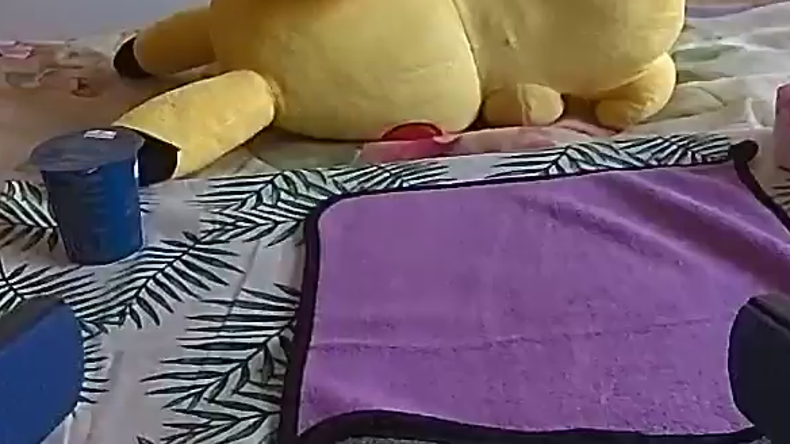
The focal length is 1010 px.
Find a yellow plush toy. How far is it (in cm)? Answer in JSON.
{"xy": [445, 0], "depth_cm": 76.0}
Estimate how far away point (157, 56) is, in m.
0.899
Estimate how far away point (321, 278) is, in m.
0.527
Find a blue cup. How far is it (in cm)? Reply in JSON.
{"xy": [94, 198], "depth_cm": 54.6}
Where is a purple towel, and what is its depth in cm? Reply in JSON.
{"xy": [540, 299], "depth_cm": 49.1}
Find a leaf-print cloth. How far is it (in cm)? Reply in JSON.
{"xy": [188, 326], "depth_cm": 49.4}
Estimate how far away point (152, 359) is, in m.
0.463
